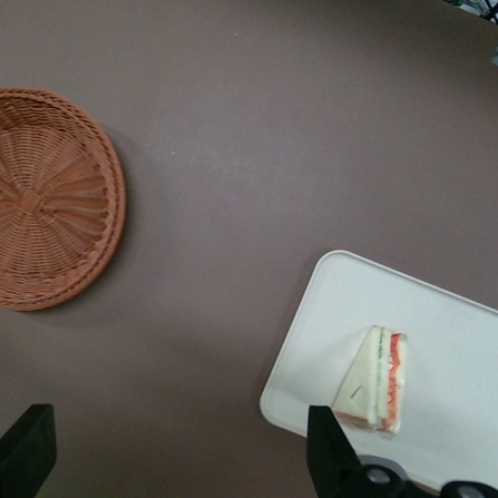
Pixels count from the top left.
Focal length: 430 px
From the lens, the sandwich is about 597 millimeters away.
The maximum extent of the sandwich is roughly 140 millimeters.
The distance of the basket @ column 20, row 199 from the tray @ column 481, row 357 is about 679 millimeters.
